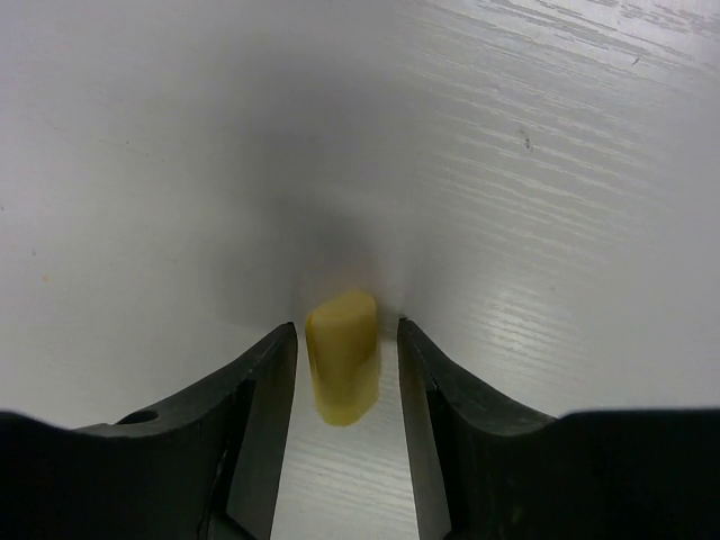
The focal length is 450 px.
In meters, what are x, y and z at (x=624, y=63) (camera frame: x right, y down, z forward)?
(0.067, -0.054, 0.112)

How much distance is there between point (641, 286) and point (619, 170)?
1.48 inches

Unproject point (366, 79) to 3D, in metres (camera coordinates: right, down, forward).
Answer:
(0.001, -0.053, 0.120)

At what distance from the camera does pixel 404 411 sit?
129 mm

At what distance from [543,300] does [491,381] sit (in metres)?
0.04

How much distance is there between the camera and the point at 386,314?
0.15 metres

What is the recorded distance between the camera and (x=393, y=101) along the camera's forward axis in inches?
4.78

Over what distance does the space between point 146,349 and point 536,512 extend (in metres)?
0.16

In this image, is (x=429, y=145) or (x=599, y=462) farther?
(x=429, y=145)

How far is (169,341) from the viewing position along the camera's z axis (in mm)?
161

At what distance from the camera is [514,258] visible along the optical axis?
13.5cm

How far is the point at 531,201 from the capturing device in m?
0.13

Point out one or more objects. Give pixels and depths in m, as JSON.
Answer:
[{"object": "small yellow cap", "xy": [342, 354], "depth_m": 0.138}]

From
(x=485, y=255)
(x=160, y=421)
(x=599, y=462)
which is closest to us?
(x=599, y=462)

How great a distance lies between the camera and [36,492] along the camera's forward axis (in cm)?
3.6

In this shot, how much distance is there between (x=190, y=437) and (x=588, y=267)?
4.73 inches

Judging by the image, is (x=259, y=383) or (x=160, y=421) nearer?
(x=160, y=421)

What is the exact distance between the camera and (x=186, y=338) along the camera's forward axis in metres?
0.16
